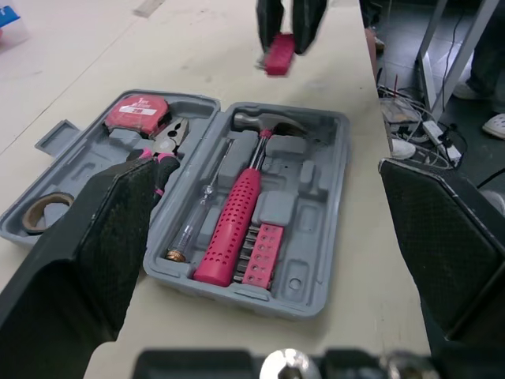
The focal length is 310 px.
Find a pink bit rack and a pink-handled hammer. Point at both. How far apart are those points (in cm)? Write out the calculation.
Pink bit rack: pixel (262, 253), depth ≈ 20.3 cm
Pink-handled hammer: pixel (233, 227), depth ≈ 21.3 cm
Offset across the image ≈ 2.5 cm
Depth offset = 21.3 - 20.3 = 1.0 cm
Total distance = √(offset across the image² + depth offset²) = √(2.5² + 1.0²) = 2.7 cm
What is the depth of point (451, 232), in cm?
6.5
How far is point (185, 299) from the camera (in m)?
0.200
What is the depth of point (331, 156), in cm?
27.1
